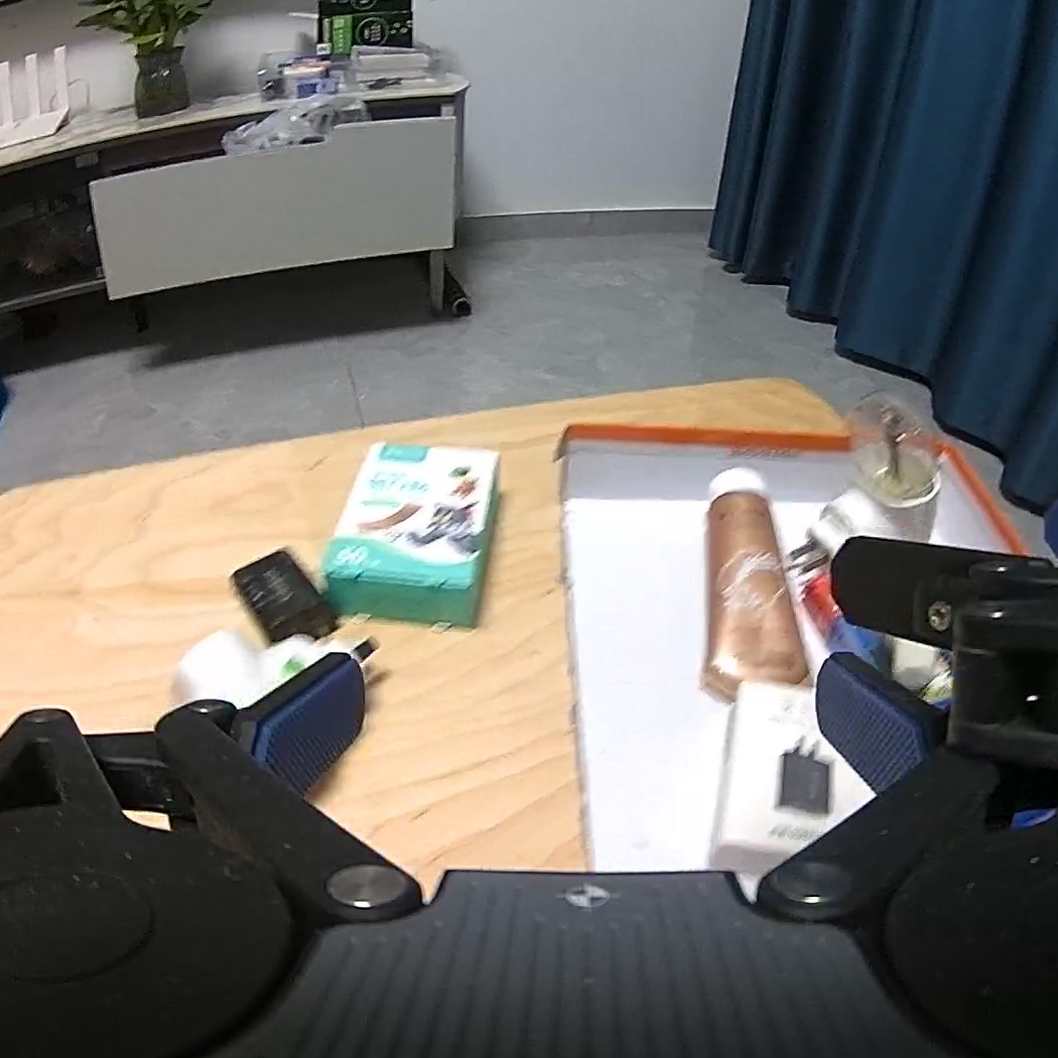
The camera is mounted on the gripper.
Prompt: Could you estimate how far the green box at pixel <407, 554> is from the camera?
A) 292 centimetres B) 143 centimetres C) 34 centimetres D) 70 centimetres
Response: C)

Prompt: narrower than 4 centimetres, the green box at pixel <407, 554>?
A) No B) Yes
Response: A)

